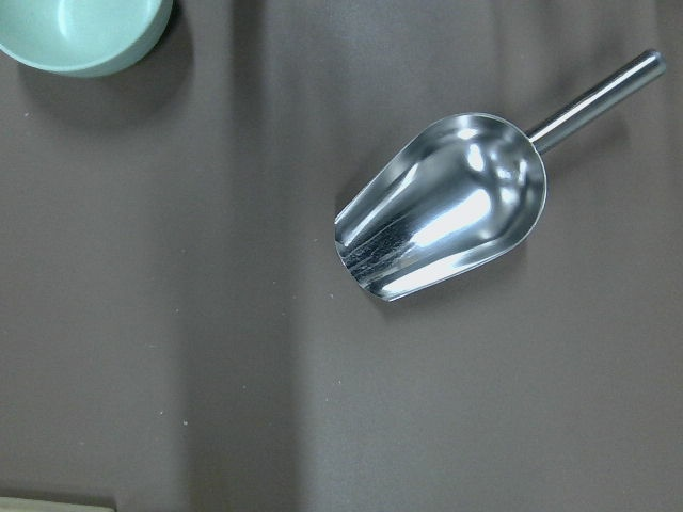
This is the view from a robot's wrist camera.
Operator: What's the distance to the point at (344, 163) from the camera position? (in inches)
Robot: 14.3 in
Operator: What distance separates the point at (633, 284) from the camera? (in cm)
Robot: 35.1 cm
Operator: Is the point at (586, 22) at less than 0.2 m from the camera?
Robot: no
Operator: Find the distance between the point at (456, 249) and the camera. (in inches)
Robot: 13.2 in
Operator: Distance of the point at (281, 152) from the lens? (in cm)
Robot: 36.4 cm
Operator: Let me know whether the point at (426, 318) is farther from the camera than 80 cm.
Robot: no
